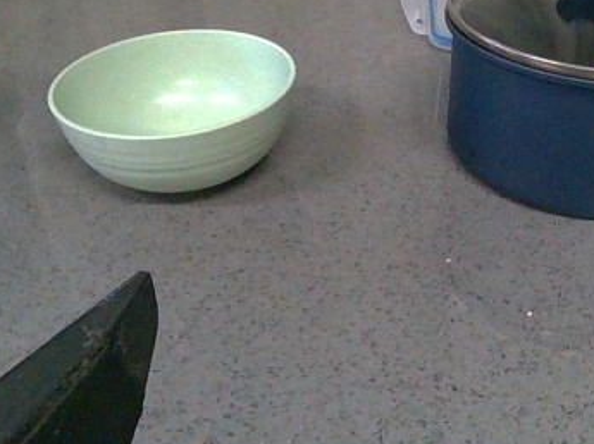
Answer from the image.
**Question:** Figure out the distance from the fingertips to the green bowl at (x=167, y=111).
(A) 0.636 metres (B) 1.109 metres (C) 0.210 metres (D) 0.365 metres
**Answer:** (D) 0.365 metres

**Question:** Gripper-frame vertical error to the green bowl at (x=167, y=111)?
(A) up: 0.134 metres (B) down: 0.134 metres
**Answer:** (B) down: 0.134 metres

